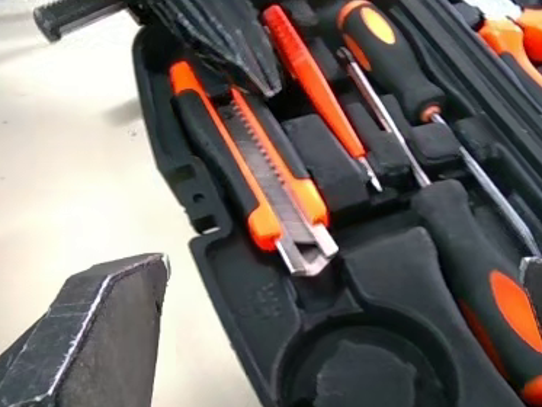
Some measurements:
Operator: What's the depth to the utility knife near (250, 157)?
Robot: The camera is 18.1 cm from the utility knife near (250, 157).
Operator: Tell me the distance from the viewpoint to the spot at (292, 228).
Robot: About 16.3 cm.
Operator: Say the depth of the spot at (289, 310).
Robot: About 15.0 cm.
Operator: Which one is deeper in the image, the spot at (464, 170) or the spot at (70, 207)?
Robot: The spot at (70, 207) is more distant.
